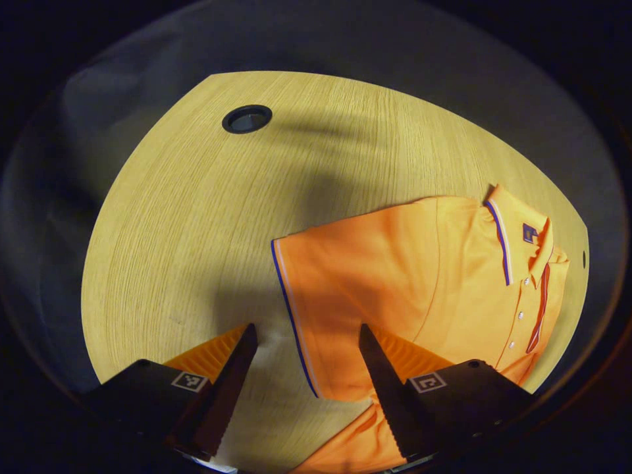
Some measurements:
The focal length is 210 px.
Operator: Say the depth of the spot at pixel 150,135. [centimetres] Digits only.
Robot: 16.9
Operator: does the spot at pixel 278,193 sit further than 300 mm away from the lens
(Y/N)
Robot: N
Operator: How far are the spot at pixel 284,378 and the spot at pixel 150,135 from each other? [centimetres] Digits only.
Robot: 32.7
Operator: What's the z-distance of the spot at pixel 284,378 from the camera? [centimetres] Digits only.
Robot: 12.9
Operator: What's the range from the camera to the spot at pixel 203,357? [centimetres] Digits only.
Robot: 8.5
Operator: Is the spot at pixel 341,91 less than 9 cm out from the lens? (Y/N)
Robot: N
